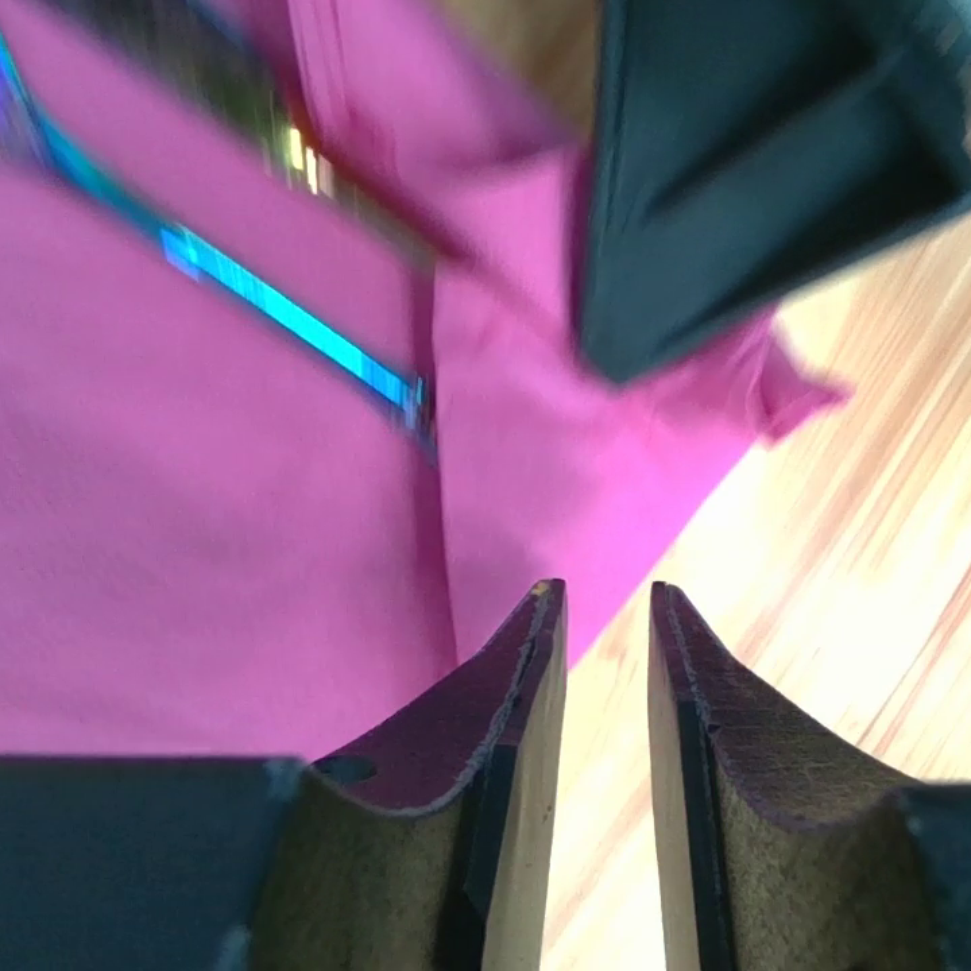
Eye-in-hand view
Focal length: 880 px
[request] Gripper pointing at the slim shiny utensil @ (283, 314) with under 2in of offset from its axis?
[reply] No.
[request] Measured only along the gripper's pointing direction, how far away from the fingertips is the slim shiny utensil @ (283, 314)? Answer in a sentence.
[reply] Projected onto the approach axis, the distance from the fingertips to the slim shiny utensil @ (283, 314) comes to 1.7in.
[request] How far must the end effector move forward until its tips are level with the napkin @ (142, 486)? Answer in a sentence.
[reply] Looking down the gripper's axis, the fingertips are behind the napkin @ (142, 486) by 0.6in.
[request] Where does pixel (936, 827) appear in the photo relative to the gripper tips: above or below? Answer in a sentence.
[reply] Pixel (936, 827) appears below the gripper tips in the photo.
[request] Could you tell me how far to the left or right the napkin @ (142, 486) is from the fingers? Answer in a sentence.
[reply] The sideways correction needed to align the end effector with the napkin @ (142, 486) is 3.2in left.
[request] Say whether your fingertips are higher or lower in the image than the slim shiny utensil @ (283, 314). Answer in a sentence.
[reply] The fingertips are lower in the image.
